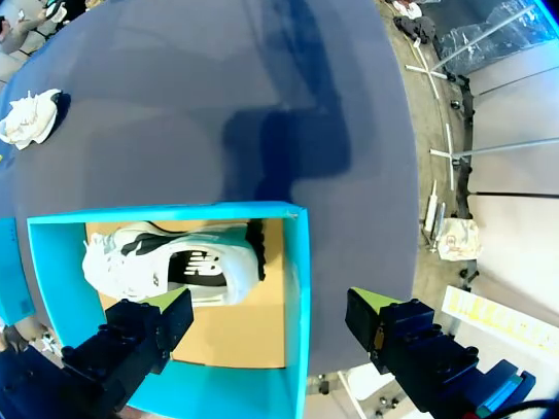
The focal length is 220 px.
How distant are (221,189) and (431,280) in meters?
1.56

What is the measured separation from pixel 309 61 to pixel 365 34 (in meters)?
0.16

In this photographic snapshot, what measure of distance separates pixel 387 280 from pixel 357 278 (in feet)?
0.20

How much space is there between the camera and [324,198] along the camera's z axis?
31.0 cm

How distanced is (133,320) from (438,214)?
154.1cm

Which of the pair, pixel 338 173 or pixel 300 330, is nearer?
pixel 300 330

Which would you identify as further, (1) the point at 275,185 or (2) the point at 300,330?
(1) the point at 275,185

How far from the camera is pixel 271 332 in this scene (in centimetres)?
31.2

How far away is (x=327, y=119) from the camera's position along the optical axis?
0.30 m

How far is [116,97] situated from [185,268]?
13.01 inches

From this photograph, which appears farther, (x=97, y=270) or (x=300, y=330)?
(x=97, y=270)

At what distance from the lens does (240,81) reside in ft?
0.95

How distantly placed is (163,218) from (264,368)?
32.5cm

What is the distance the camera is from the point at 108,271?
21.0 cm

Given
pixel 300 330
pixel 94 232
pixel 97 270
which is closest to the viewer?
pixel 300 330

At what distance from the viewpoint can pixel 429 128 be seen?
1122 mm

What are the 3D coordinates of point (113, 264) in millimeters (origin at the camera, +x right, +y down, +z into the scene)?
(-210, 70, 212)

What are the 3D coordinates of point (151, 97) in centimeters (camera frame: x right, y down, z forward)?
(-20.9, -18.7, 28.0)

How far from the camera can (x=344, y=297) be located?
323 mm

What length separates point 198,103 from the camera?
0.944 feet

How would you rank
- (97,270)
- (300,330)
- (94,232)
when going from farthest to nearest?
(94,232), (97,270), (300,330)

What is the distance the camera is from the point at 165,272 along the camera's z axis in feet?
0.63

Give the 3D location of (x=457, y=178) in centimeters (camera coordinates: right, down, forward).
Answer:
(128.2, -21.8, 116.4)
